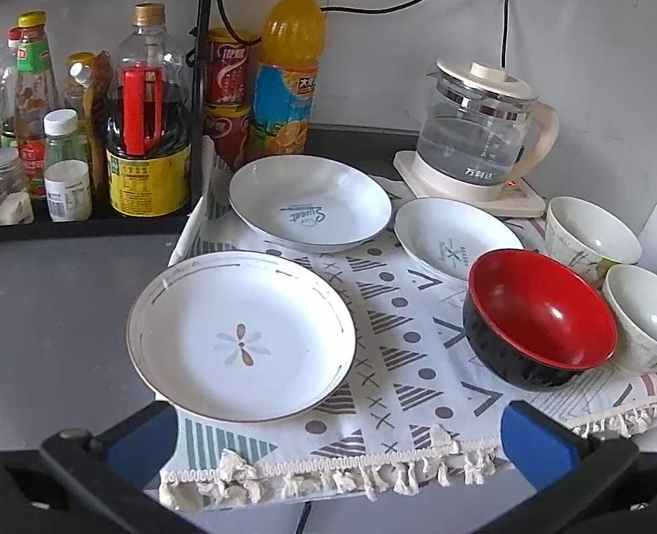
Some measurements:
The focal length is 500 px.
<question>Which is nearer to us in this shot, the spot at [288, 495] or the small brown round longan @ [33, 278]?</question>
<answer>I can't tell, because I don't see any small brown round longan.</answer>
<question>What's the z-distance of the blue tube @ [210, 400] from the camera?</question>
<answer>The camera can't see the blue tube from here.</answer>
<question>The orange juice bottle is how far from the camera?</question>
<answer>596 mm</answer>
<question>Find a smaller plate and give the pixel.</question>
<answer>[447, 237]</answer>
<question>What's the camera depth reading for the patterned cloth @ [387, 349]?</question>
<answer>482 mm</answer>
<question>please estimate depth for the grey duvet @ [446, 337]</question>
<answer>I can't answer that: there isn't a grey duvet in the photo.</answer>
